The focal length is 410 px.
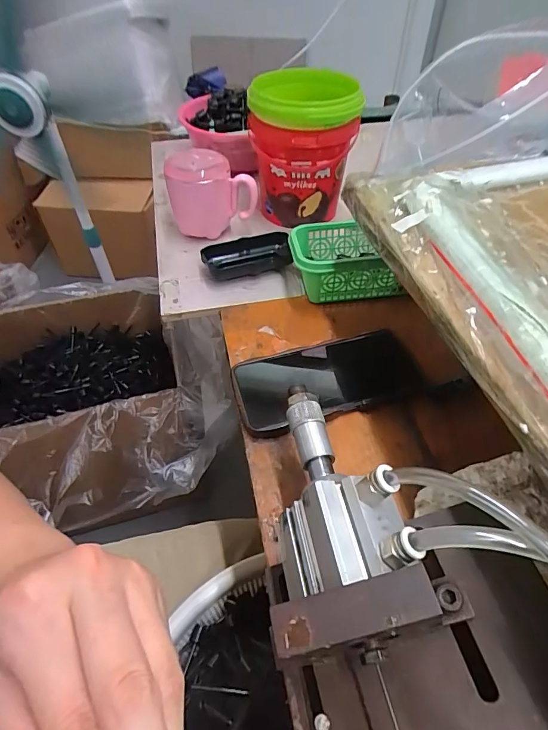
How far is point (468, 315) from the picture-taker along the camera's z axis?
23.1 cm

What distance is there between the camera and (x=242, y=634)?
0.401 m

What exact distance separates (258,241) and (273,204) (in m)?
0.074

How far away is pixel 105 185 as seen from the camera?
1.503 metres

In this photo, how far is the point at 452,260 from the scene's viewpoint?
0.257 meters

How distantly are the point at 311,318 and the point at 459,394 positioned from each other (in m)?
0.165

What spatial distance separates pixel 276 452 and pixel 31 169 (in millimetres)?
2050

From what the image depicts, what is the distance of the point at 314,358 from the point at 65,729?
1.180ft

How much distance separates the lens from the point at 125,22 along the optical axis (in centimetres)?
139.5

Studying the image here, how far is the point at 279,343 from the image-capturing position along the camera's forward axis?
413 millimetres

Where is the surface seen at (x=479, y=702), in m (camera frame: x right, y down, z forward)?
(0.097, 0.160, 0.193)

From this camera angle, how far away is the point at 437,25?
1.419 meters

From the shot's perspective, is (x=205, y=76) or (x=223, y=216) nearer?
(x=223, y=216)

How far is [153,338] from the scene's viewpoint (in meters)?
0.958

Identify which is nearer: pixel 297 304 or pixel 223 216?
pixel 297 304

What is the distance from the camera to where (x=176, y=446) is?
0.720m

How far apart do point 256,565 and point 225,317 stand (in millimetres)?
271

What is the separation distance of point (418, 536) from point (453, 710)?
89 millimetres

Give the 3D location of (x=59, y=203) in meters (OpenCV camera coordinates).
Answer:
(-0.803, -0.606, 1.526)

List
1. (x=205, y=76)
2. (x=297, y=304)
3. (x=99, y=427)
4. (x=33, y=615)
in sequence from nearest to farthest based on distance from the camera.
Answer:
(x=33, y=615), (x=297, y=304), (x=99, y=427), (x=205, y=76)

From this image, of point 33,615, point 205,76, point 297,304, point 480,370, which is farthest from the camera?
point 205,76

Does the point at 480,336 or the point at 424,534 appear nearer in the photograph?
the point at 424,534

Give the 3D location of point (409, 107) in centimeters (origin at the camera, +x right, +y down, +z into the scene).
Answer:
(16.4, -31.2, 49.2)
